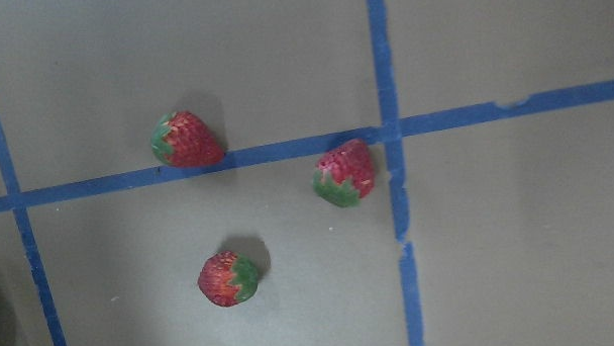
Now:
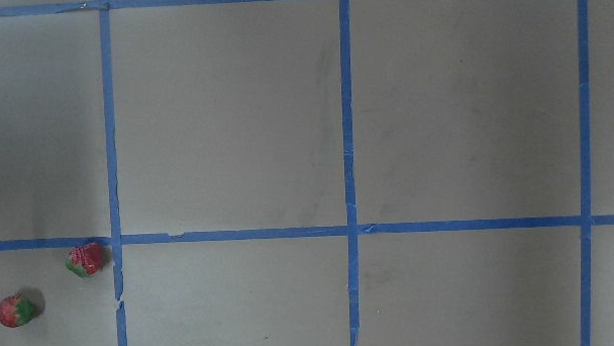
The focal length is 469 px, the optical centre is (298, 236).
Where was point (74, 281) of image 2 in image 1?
[318, 217]
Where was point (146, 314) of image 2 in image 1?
[456, 260]
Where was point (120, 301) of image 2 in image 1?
[406, 240]
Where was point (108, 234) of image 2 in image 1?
[377, 121]
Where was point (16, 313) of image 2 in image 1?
[237, 281]
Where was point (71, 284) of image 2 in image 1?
[313, 222]
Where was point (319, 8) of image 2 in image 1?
out of view
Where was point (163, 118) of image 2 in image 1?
out of view
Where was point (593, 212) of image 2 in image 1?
out of view
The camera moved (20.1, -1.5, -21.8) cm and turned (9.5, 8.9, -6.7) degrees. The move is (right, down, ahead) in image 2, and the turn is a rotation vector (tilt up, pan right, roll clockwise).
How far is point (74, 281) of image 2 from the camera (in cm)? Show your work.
In image 1: (318, 217)
Lens distortion: small
Corrected for the turn = (318, 217) rotated by (-9.5, -8.9, 6.7) degrees = (242, 293)
Parallax in x = 242 − 74 = 168 px
Pixels from centre = 242 − 298 = -56 px
Depth = (focal length × move right − pixels from centre × move ahead) ÷ parallax = (469 × 20.1 − (-56) × (-21.8)) ÷ 168 = (9426.9 − 1220.8) ÷ 168 = 8206.1 ÷ 168 = 48.8 cm
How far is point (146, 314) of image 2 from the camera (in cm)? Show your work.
In image 1: (456, 260)
Lens distortion: small
Corrected for the turn = (456, 260) rotated by (-9.5, -8.9, 6.7) degrees = (373, 351)
Parallax in x = 373 − 146 = 227 px
Pixels from centre = 373 − 298 = 75 px
Depth = (focal length × move right − pixels from centre × move ahead) ÷ parallax = (469 × 20.1 − 75 × (-21.8)) ÷ 227 = (9426.9 − (-1635)) ÷ 227 = 11061.9 ÷ 227 = 48.7 cm
